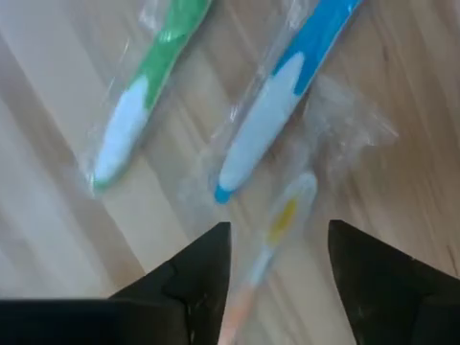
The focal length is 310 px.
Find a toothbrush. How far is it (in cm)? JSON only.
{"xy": [124, 143], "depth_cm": 13.8}
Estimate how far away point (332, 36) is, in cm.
9.3
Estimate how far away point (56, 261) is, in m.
0.208
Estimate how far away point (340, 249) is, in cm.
9.4
